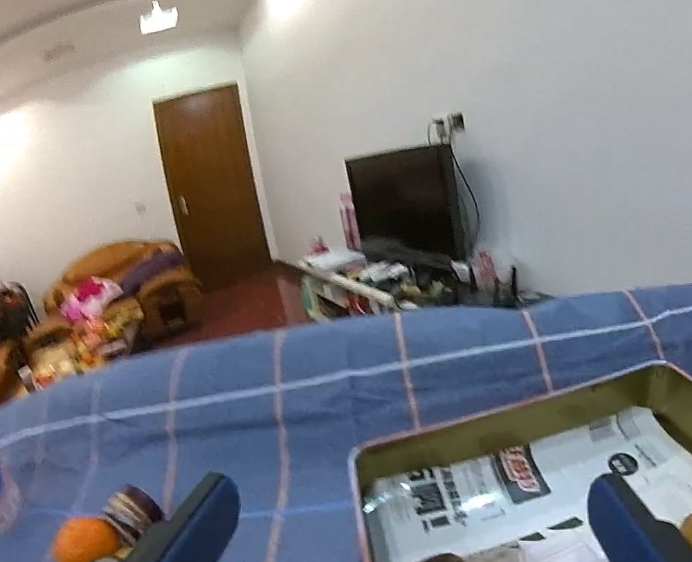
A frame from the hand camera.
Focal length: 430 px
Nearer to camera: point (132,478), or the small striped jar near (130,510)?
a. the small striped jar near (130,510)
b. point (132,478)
a.
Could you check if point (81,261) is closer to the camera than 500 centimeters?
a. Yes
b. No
a.
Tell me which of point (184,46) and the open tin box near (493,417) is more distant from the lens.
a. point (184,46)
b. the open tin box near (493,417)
a.
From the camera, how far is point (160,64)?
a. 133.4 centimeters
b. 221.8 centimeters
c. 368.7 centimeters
c.
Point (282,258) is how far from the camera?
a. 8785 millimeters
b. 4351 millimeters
b.
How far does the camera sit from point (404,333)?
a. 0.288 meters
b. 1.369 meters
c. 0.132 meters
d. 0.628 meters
a.
